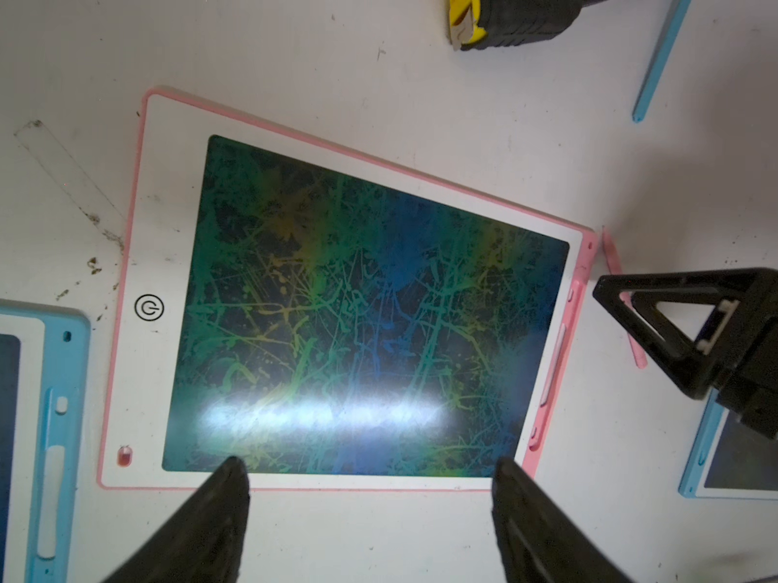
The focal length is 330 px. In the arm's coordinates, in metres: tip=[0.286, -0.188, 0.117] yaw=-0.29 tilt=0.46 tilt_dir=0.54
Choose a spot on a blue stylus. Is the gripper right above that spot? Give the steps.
Blue stylus: at (659, 69)
Going straight down, the gripper lands at: (314, 357)
Gap right in the image ≈ 0.246 m
Gap up in the image ≈ 0.177 m
Image right, in the arm's axes = (cos(yaw), sin(yaw)) = (cos(-0.29), sin(-0.29)) = (0.958, -0.286)
Image up, in the arm's axes = (-sin(yaw), cos(yaw)) = (0.286, 0.958)
Move = gap right × image right + gap up × image up = 0.246 × (0.958, -0.286) + 0.177 × (0.286, 0.958) = (0.286, 0.099) m
New position = tip + move = (0.286, -0.188) + (0.286, 0.099) = (0.572, -0.089) m
Distance to move = √(0.286² + 0.099²) = 0.303 m
Lined up (within 0.02 m)? 0.303 ≥ 0.02, so no
